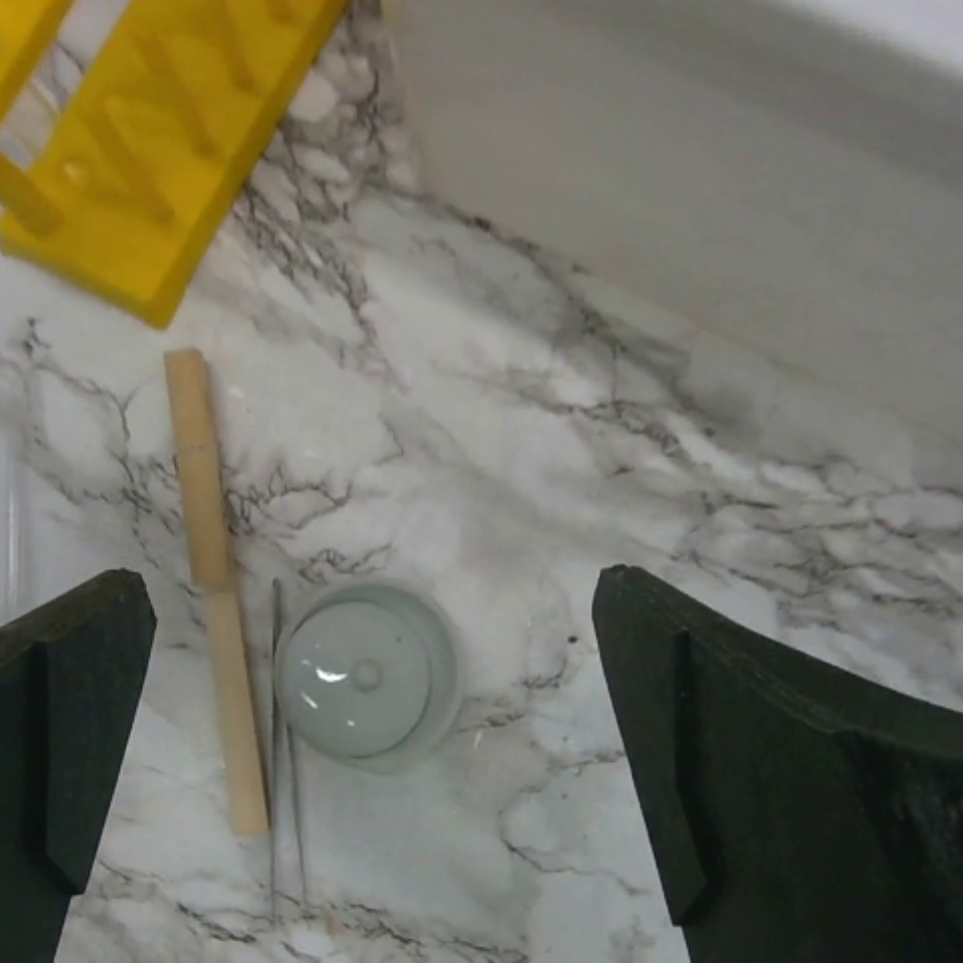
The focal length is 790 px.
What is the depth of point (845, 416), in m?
0.296
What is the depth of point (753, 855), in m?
0.086
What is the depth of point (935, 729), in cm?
7.2
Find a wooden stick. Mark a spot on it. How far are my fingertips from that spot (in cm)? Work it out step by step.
Where the fingertips would meet: at (372, 590), depth: about 14.9 cm
Wooden stick: at (217, 594), depth: about 28.8 cm
Ahead = object depth - fingertip depth = 28.8 - 14.9 = 13.9 cm
Right of the fingertips: about -6.2 cm
Down from the fingertips: about 2.0 cm
Total distance = sqrt(ahead^2 + right^2 + down^2) = sqrt(13.9^2 + (-6.2)^2 + 2.0^2) = 15.4 cm
